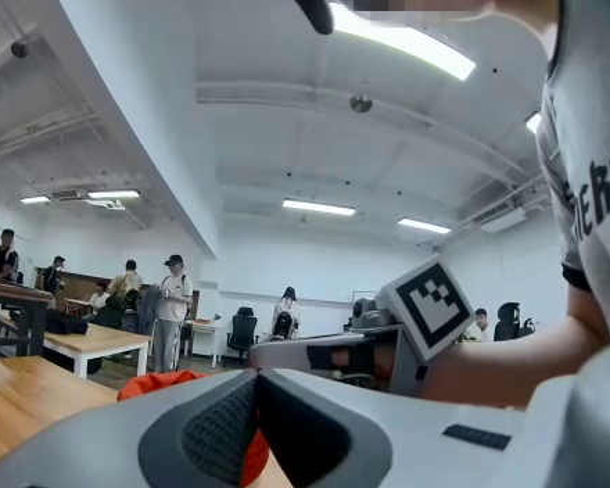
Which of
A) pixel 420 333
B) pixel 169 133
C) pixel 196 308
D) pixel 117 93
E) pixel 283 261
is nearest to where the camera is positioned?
pixel 420 333

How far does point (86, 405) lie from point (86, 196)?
4190 millimetres

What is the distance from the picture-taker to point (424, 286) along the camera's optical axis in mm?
150

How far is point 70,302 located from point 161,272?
8.065ft

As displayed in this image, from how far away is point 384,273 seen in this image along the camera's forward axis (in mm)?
4832

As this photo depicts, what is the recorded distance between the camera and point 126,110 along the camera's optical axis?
89.7cm

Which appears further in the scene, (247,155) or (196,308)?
(196,308)

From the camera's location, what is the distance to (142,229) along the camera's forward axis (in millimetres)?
3741

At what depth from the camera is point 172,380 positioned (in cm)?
21.4

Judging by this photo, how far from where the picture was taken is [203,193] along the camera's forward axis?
265.2cm

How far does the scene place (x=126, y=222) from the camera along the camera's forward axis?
366.5 centimetres

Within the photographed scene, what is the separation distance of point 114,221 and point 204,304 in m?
2.991

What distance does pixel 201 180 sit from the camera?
2.549 meters

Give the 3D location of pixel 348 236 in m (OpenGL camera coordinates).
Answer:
(1.002, 0.181, -4.901)

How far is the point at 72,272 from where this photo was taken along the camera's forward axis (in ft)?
9.575

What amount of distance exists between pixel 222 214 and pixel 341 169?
94.49 inches

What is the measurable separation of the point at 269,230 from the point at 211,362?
9.589 ft

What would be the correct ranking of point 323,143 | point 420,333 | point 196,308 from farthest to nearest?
1. point 196,308
2. point 323,143
3. point 420,333

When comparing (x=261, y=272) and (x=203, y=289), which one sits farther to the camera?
(x=261, y=272)

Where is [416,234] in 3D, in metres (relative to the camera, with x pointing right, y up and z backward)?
(2.749, 0.257, -5.097)

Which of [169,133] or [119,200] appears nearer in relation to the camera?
[169,133]

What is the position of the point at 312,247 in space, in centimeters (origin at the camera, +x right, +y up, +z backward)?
(16.9, -7.1, -460.9)

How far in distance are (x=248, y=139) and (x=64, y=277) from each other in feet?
17.032
